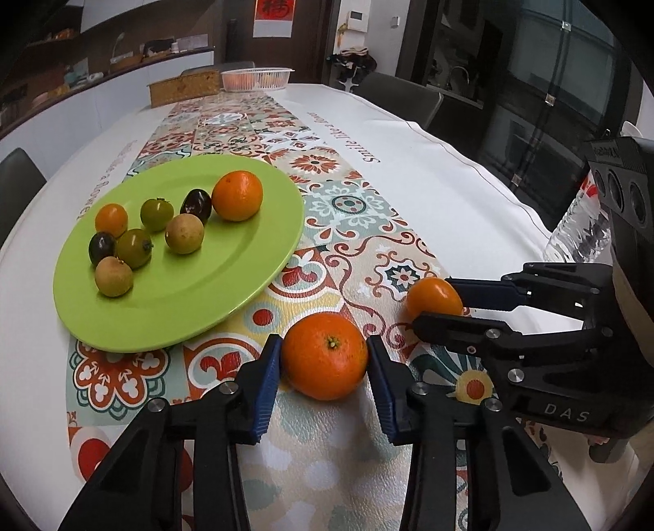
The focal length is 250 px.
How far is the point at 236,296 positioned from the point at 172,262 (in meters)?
0.069

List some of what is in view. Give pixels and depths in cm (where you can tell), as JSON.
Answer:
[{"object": "clear plastic bottle", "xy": [580, 228]}, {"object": "mandarin", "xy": [324, 355], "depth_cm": 9.7}, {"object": "green plate", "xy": [184, 302], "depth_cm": 12.4}]

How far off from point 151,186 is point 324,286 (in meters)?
0.204

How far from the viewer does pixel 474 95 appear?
1.995 m

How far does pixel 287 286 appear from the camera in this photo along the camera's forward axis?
15.6 cm

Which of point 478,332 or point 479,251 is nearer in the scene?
point 478,332

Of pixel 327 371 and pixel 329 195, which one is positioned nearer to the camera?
pixel 327 371

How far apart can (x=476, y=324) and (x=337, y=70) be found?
2.304 meters

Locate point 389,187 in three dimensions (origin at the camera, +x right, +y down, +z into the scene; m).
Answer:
(0.072, -0.099, 0.258)

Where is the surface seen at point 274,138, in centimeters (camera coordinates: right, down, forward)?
(-7.3, -20.4, 32.3)

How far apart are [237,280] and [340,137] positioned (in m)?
0.321

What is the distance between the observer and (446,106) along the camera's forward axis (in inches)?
63.84

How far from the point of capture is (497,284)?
0.124 m

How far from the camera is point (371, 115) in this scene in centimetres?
50.7

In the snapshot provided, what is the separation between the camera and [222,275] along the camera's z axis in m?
0.140

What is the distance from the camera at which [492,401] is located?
63mm

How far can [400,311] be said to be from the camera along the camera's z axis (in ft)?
0.504

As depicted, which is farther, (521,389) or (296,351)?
(296,351)
